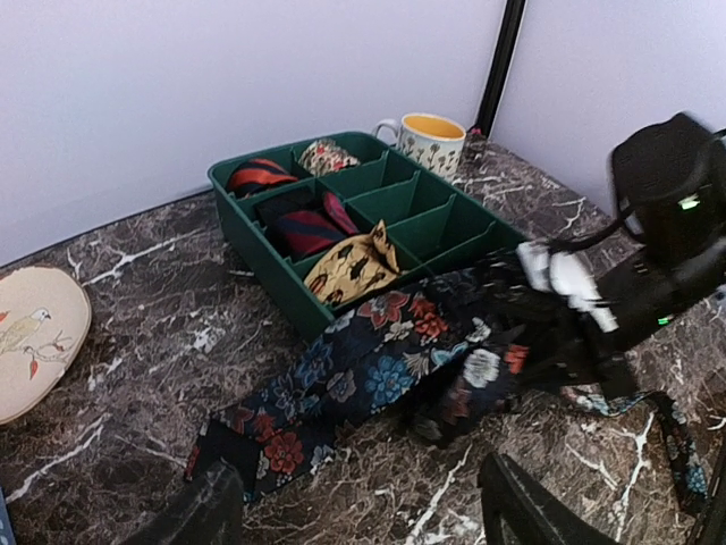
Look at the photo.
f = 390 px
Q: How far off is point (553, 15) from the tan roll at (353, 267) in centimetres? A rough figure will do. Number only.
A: 74
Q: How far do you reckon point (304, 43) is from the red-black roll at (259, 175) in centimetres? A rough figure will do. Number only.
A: 24
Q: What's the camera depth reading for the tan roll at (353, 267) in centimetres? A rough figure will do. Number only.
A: 34
